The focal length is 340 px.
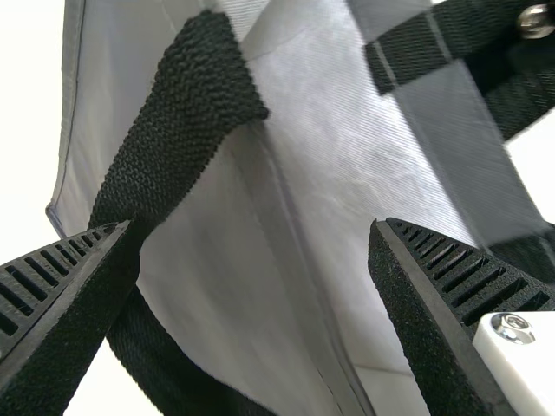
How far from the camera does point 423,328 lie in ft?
0.245

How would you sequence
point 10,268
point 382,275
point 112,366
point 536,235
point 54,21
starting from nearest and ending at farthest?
1. point 10,268
2. point 382,275
3. point 536,235
4. point 112,366
5. point 54,21

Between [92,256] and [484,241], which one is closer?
[92,256]

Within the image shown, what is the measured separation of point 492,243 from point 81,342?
17.7 centimetres

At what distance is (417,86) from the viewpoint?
163 mm

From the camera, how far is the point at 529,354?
55 millimetres

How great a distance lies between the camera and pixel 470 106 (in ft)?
0.503

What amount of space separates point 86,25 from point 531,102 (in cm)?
19.6

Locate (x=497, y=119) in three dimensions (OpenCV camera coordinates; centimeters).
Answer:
(9.7, -3.9, 14.9)

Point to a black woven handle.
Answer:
(166, 165)

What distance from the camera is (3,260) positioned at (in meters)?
0.357

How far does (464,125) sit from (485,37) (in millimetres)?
37

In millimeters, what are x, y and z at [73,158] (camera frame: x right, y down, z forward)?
(-150, -36, 248)

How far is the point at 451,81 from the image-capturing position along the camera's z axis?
0.154 metres

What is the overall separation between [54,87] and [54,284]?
0.458 meters

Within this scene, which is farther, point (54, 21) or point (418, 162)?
point (54, 21)

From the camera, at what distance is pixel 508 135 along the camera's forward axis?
148 mm

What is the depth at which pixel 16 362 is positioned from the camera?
0.061 m
